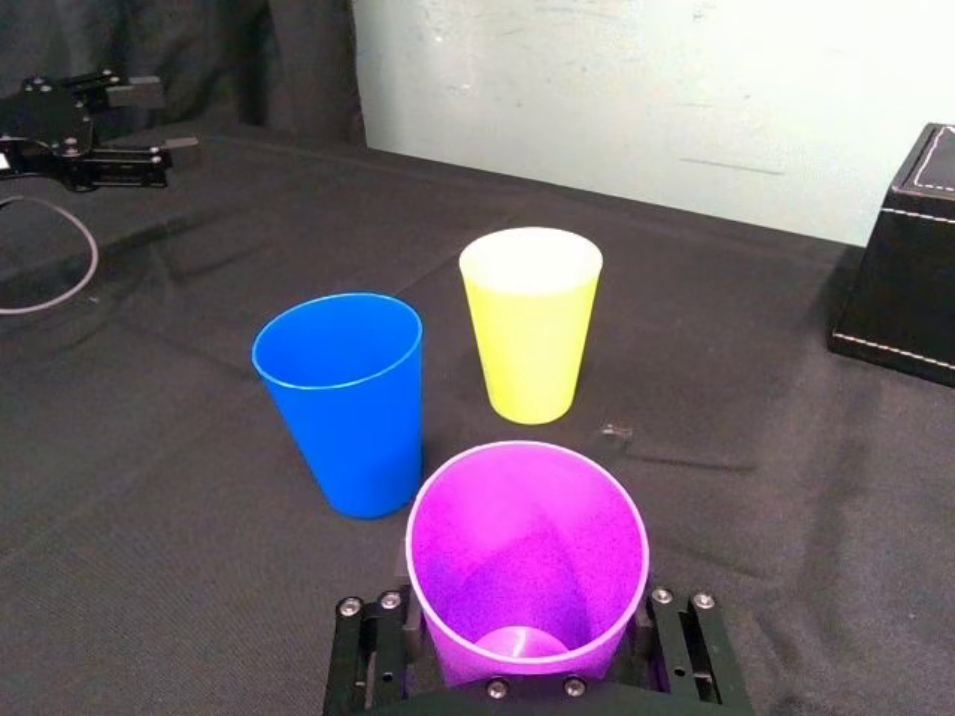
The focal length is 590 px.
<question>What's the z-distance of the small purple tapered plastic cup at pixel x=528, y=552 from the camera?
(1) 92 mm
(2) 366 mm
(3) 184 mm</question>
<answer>3</answer>
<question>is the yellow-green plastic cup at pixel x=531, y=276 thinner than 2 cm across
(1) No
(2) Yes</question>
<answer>1</answer>
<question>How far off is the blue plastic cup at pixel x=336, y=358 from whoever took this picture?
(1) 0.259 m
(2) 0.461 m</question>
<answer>1</answer>
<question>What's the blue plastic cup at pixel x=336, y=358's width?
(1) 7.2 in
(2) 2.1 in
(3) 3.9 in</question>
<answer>2</answer>
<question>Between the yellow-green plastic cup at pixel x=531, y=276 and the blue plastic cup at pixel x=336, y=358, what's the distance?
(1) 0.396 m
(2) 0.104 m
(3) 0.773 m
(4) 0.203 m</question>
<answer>2</answer>
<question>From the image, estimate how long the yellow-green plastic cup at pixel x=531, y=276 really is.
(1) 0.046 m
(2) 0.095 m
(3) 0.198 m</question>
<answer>2</answer>
